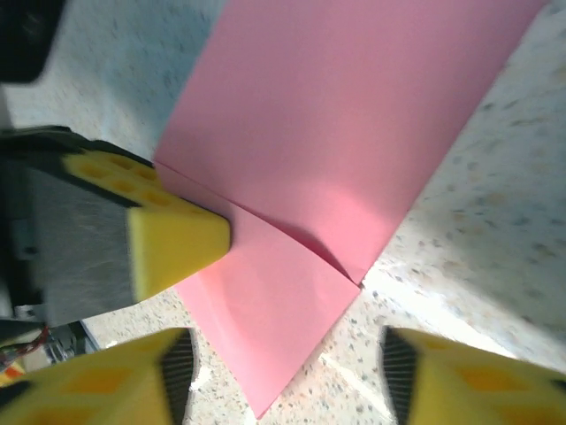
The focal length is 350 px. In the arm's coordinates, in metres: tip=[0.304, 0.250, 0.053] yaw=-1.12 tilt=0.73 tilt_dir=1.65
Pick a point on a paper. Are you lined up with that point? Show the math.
Paper: at (354, 133)
Going straight down, the gripper lands at: (370, 287)
Error right in the image ≈ -0.008 m
Error up in the image ≈ 0.056 m
Image right, in the arm's axes = (cos(yaw), sin(yaw)) = (cos(-1.12), sin(-1.12)) = (0.436, -0.900)
Image up, in the arm's axes = (-sin(yaw), cos(yaw)) = (0.900, 0.436)
Move = error right × image right + error up × image up = -0.008 × (0.436, -0.900) + 0.056 × (0.900, 0.436) = (0.047, 0.032) m
Goal = tip + move = (0.304, 0.250) + (0.047, 0.032) = (0.351, 0.282) m
Length of the move = √(0.047² + 0.032²) = 0.057 m
Lined up (within 0.02 m)? 0.057 ≥ 0.02, so no
